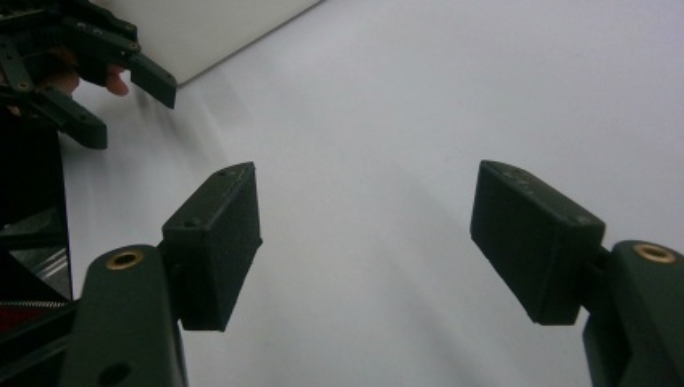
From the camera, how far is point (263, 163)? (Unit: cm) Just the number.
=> 25.6
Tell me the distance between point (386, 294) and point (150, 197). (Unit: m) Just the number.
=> 0.198
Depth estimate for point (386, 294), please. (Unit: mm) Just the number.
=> 176
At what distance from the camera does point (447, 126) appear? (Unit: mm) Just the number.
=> 229
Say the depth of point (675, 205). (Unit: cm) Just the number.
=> 16.3
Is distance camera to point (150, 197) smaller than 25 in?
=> yes
